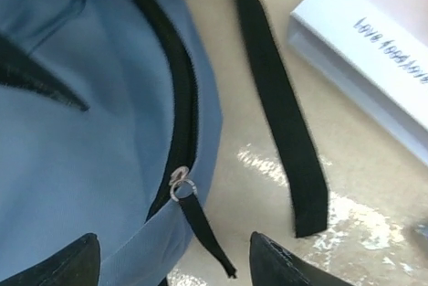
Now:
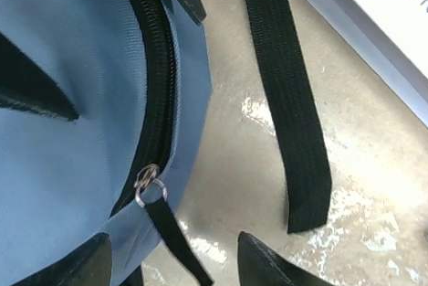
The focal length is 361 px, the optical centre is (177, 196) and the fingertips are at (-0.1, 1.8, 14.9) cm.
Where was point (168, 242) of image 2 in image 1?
[199, 236]
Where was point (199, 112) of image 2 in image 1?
[216, 130]
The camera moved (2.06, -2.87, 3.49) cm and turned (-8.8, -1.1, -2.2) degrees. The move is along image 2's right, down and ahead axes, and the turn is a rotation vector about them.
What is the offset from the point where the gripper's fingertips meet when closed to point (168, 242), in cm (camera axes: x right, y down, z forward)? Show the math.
In image 1: (199, 236)
Lens distortion: small
Without the rotation = (199, 236) rotated by (8.8, 1.1, 2.2) degrees = (205, 181)
Disparity in y = 181 - 242 = -61 px
Pixels from centre = 181 - 196 = -15 px
Depth = (focal length · move down - pixels from centre · move ahead) / disparity = (361 · (-2.87) - (-15) · 3.49) / (-61) = (-1036.07 - (-52.35)) / (-61) = -983.72 / (-61) = 16.1 cm
Right of the camera = (x - centre x) · depth / focal length = (168 - 177) · 16.1 / 361 = -0.4 cm
Down from the camera = (y - centre y) · depth / focal length = (242 - 196) · 16.1 / 361 = 2.1 cm
Offset = (right, down, depth) - fingertips = (-0.4, 2.1, 16.1) - (-0.1, 1.8, 14.9) = (-0.3, 0.3, 1.2) cm
Would closing now pinch that exact spot? maybe
